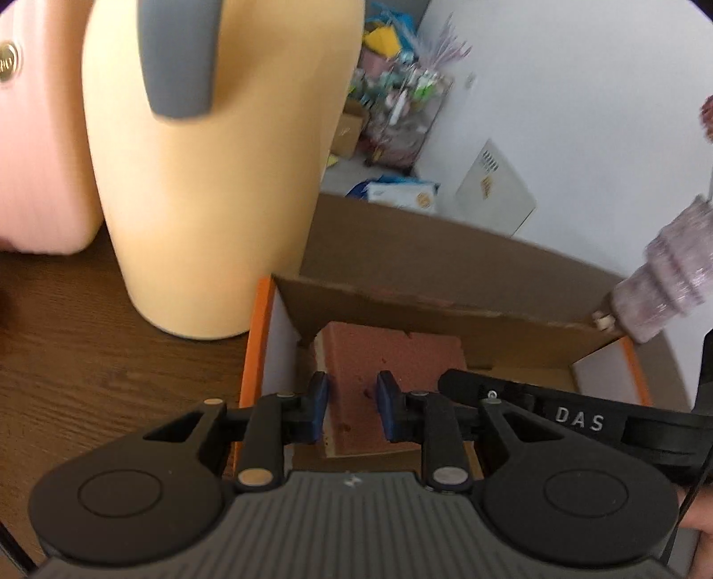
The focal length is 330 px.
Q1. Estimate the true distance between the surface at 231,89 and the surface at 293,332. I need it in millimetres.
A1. 144

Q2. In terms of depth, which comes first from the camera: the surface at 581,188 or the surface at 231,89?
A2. surface at 231,89

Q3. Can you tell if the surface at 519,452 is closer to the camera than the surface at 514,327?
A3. yes

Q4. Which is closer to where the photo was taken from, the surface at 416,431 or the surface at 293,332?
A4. surface at 416,431

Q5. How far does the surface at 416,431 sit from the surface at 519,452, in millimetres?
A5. 37

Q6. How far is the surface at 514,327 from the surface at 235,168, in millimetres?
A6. 205

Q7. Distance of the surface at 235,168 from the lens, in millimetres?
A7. 116

